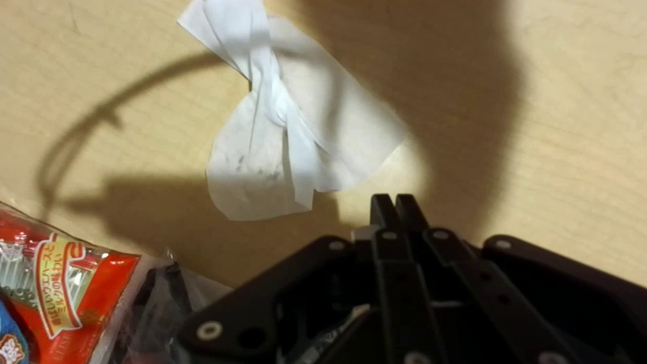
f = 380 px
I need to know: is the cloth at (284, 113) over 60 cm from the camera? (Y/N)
N.
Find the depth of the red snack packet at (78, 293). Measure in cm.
About 26 cm.
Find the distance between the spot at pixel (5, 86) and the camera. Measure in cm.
About 26 cm.
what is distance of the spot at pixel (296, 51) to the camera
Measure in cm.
About 26 cm.
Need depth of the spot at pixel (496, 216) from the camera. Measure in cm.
About 28 cm.
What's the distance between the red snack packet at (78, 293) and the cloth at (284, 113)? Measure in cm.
About 18 cm.
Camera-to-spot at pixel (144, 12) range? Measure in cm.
About 26 cm.
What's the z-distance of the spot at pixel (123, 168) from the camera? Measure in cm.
About 27 cm.
